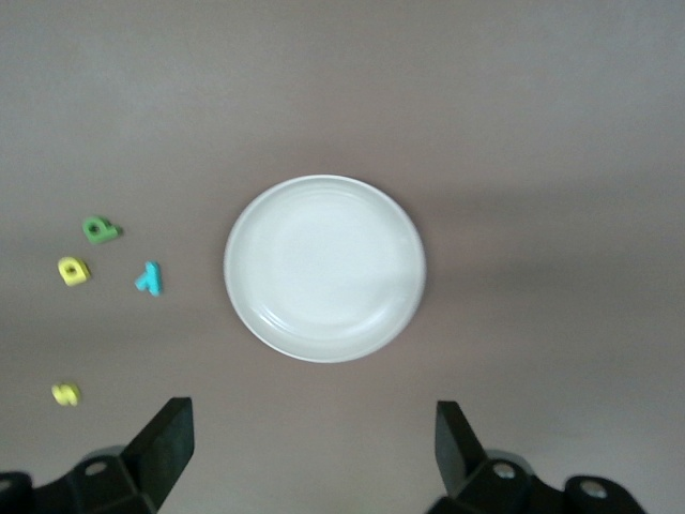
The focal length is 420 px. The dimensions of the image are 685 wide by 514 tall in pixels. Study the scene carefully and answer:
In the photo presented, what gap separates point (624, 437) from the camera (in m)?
0.505

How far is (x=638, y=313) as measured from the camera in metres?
0.456

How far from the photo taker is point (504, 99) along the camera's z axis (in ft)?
1.285

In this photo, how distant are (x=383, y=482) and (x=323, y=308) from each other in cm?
25.4

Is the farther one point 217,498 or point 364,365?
point 217,498

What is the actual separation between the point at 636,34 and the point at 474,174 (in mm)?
187

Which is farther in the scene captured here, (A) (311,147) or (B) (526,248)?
(B) (526,248)

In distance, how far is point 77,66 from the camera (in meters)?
0.382

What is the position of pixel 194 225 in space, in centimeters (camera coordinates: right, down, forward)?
(-15.5, -3.4, 42.6)

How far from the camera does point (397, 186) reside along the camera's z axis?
1.362 ft

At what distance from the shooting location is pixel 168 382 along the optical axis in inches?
18.97

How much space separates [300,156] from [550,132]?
245 millimetres

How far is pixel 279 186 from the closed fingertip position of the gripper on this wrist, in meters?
0.261

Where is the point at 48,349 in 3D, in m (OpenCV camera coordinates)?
(-0.339, 0.104, 0.468)

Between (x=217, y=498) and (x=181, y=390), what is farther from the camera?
(x=217, y=498)

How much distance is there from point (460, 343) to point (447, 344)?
0.048 ft

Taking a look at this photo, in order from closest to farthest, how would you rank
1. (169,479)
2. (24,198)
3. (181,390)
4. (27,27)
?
1. (169,479)
2. (27,27)
3. (24,198)
4. (181,390)

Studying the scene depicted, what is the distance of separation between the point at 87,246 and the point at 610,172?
54.3 cm

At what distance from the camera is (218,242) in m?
0.431

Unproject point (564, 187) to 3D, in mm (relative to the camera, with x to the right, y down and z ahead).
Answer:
(222, -72, 416)

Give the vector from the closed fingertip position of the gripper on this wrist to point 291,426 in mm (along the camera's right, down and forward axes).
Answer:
(-54, 144, 336)

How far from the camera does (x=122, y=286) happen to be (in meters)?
0.445

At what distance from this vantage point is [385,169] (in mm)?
410

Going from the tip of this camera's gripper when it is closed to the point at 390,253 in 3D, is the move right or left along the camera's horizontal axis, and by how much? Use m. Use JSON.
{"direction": "right", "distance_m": 0.057}

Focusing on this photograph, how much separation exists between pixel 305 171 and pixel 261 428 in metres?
0.312

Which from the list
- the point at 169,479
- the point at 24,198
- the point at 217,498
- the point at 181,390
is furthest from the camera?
the point at 217,498

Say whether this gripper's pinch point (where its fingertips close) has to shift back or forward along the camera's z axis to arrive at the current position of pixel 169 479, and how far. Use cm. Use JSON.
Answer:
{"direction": "back", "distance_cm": 3.4}
